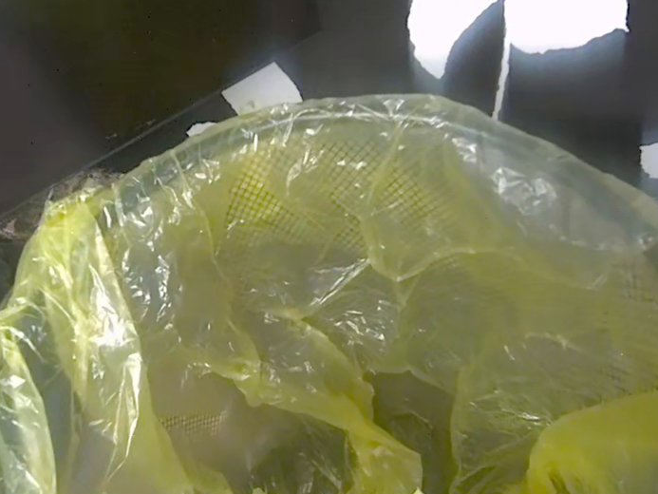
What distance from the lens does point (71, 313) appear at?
0.746ft

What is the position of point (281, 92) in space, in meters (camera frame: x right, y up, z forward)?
(-0.046, 0.126, 0.572)

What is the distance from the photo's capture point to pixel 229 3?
344mm

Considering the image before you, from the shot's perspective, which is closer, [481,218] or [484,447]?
[481,218]

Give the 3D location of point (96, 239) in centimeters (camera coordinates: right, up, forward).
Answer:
(-9.1, 0.2, 23.7)

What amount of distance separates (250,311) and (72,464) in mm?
121

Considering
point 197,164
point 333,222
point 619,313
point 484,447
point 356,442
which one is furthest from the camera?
point 356,442

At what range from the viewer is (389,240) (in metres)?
0.301

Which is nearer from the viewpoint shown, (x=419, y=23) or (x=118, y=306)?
(x=118, y=306)

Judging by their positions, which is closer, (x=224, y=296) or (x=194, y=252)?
(x=194, y=252)

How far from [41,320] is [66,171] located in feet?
0.566

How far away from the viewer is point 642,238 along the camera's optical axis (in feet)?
0.703

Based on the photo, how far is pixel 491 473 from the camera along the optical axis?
1.170 feet

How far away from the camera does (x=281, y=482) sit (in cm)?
42.4

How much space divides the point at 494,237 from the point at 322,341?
130 millimetres

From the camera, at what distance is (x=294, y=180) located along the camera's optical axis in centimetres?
27.4

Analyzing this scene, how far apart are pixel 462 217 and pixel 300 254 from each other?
0.080 m

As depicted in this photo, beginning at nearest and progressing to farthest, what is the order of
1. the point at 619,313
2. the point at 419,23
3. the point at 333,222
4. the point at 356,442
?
the point at 619,313 → the point at 333,222 → the point at 356,442 → the point at 419,23

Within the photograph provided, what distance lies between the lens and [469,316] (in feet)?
1.021

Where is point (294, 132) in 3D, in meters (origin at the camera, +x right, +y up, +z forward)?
(-0.016, 0.042, 0.260)

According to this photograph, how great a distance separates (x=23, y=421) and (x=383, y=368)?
0.221 meters

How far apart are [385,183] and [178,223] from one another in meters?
0.087

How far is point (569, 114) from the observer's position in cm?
53.8
